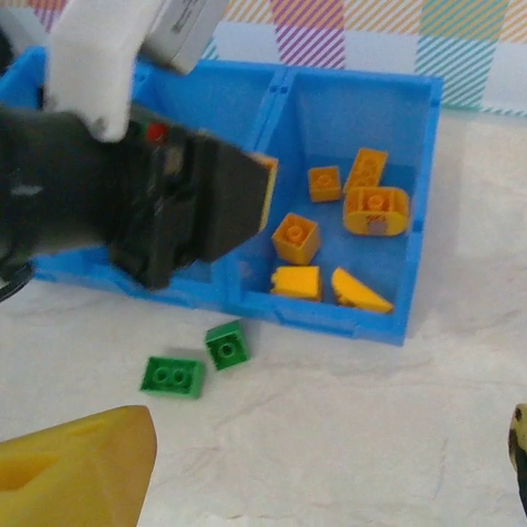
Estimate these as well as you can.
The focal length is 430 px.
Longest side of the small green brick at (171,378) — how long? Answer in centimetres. 5.3
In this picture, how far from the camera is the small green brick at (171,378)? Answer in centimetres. 38.1
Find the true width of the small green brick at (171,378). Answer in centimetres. 3.1
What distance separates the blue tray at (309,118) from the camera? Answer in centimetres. 46.2
